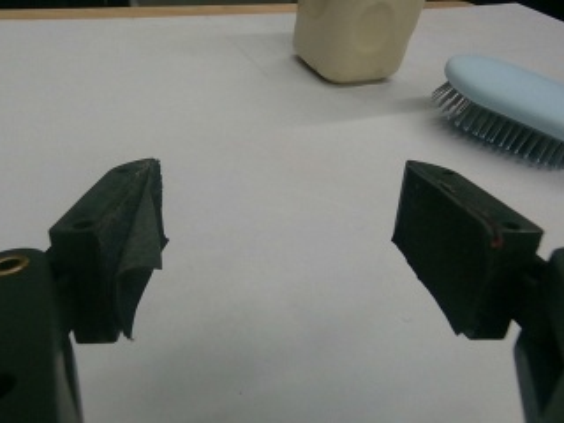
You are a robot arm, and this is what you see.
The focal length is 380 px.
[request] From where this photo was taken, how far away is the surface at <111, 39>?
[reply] around 33.7 cm
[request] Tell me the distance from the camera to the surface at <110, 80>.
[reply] around 28.1 cm
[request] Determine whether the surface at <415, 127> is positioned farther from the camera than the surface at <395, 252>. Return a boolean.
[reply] true
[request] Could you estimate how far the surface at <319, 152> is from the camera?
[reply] around 25.1 cm
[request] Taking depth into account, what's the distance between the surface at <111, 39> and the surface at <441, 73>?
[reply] around 31.5 cm
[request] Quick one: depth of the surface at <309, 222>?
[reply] around 20.1 cm
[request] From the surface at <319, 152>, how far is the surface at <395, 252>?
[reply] around 8.8 cm
